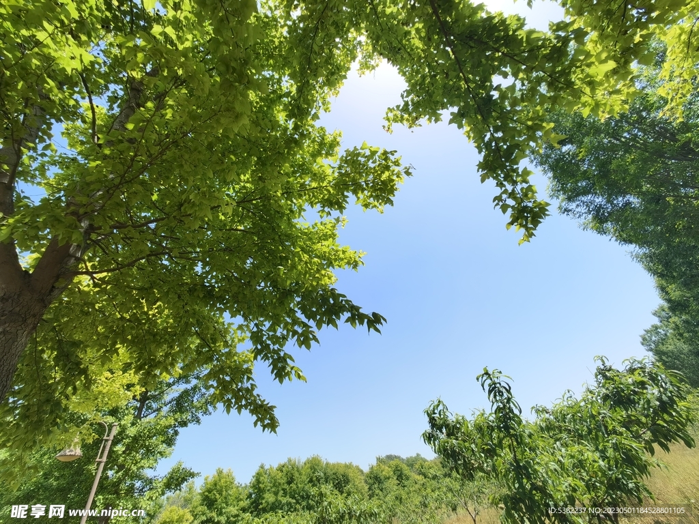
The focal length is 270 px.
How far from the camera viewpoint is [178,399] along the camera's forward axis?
14.6 m

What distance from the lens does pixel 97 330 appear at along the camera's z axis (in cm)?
372

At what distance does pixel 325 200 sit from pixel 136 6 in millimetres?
3052

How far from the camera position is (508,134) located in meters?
2.38

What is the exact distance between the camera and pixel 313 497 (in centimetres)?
1752

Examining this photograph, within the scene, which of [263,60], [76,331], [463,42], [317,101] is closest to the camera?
[463,42]

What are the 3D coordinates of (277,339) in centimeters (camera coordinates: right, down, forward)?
(-88, 94, 330)

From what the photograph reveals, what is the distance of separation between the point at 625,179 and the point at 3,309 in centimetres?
1620

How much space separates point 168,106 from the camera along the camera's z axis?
8.16 ft

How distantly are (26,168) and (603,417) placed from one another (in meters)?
10.3

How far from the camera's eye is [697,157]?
9461mm

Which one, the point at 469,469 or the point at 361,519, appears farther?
the point at 361,519

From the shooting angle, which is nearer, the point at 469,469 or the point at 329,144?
the point at 329,144

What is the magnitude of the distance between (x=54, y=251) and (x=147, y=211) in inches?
58.1

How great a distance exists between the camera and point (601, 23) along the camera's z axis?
6.51 feet

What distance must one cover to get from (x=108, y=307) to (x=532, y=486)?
774 cm

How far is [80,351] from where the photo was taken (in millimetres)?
3547

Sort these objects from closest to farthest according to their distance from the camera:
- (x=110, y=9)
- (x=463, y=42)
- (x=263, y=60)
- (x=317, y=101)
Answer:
(x=463, y=42) → (x=110, y=9) → (x=263, y=60) → (x=317, y=101)

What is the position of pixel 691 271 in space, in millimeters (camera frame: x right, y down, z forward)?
(16066, 465, 12750)

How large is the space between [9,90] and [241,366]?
3.43m

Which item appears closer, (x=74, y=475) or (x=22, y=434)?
(x=22, y=434)

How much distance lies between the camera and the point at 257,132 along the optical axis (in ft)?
9.40

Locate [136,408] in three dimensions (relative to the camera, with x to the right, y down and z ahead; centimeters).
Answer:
(-1083, 746, 1381)
